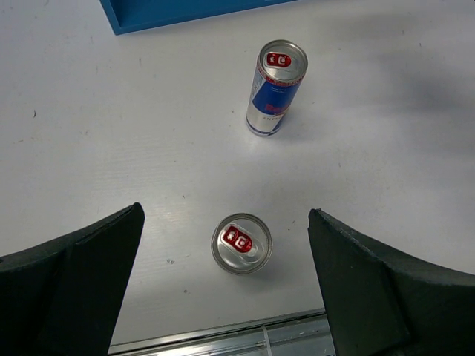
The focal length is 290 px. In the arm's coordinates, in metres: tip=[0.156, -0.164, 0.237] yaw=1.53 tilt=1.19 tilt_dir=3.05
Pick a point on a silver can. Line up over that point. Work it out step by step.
Silver can: pixel (241, 241)
Where the gripper would land: (217, 235)
Offset right in the picture: about 0.020 m
Offset up in the picture: about -0.004 m
Picture right, in the arm's axes = (cos(yaw), sin(yaw)) = (cos(1.53), sin(1.53)) = (0.041, 0.999)
Picture up, in the arm's axes = (-sin(yaw), cos(yaw)) = (-0.999, 0.041)
Move = offset right * picture right + offset up * picture up = 0.020 * (0.041, 0.999) + (-0.004) * (-0.999, 0.041) = (0.005, 0.020) m
Target = tip + move = (0.156, -0.164) + (0.005, 0.020) = (0.161, -0.144) m
Length of the move = sqrt(0.005^2 + 0.020^2) = 0.021 m
Lined up already (within 0.02 m)? 0.021 >= 0.02, so no
